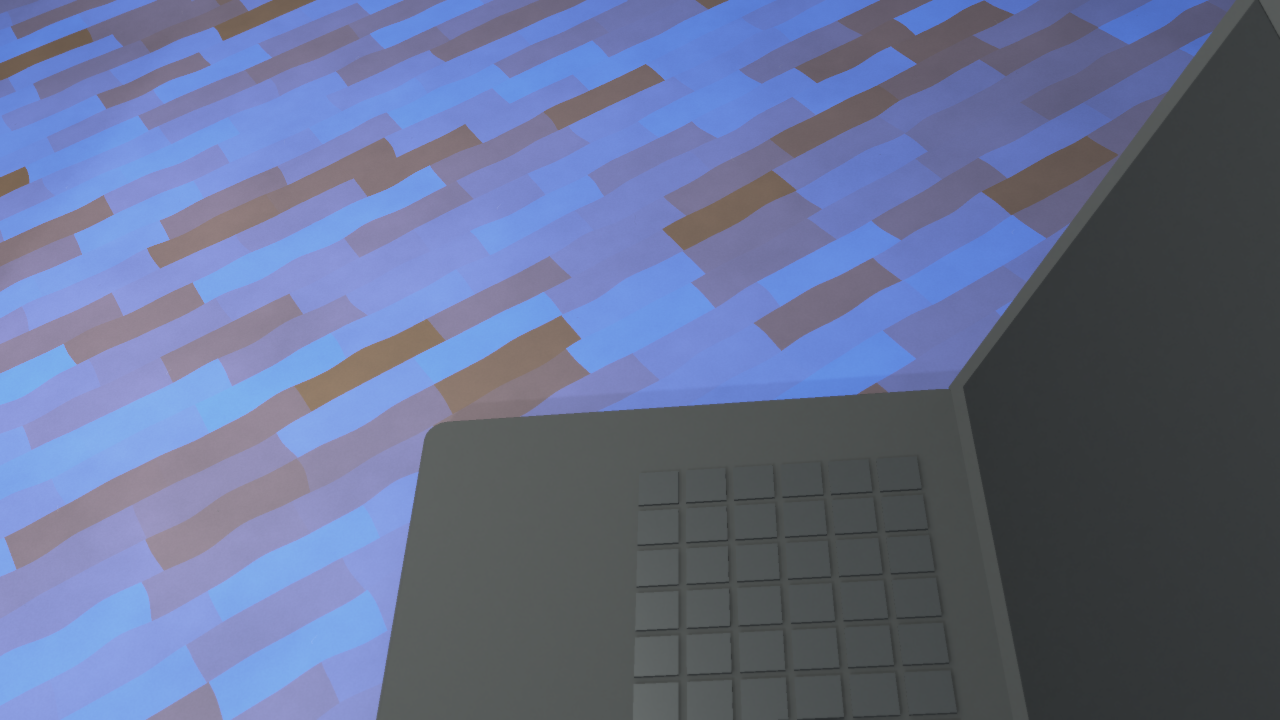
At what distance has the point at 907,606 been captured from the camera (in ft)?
1.55

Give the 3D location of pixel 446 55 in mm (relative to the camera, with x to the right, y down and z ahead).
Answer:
(-116, -182, 781)

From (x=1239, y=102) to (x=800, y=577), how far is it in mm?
220

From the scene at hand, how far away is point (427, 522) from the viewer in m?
0.53

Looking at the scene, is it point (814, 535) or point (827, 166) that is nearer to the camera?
point (814, 535)

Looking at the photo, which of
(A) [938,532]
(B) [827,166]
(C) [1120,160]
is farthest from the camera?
(B) [827,166]

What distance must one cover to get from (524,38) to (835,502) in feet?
1.30

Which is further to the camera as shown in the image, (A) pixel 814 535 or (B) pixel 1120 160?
(A) pixel 814 535

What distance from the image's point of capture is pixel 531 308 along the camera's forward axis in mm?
623

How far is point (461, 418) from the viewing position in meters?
0.58

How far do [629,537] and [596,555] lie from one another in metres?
0.01

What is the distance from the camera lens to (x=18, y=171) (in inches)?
29.69

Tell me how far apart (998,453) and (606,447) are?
0.16 meters

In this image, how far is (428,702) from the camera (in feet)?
1.55

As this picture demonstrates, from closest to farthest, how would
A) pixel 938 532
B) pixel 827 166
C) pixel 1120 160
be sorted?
pixel 1120 160
pixel 938 532
pixel 827 166

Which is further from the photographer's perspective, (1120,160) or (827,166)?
(827,166)

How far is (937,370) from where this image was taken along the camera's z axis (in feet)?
1.85

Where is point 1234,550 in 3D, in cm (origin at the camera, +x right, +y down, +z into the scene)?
(16.0, 5.1, 35.2)

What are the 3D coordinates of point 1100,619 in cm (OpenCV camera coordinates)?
(14.2, 8.0, 40.4)

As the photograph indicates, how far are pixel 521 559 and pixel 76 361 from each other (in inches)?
10.75

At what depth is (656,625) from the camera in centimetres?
48.1

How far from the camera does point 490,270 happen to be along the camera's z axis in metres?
0.65

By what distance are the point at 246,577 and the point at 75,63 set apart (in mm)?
448
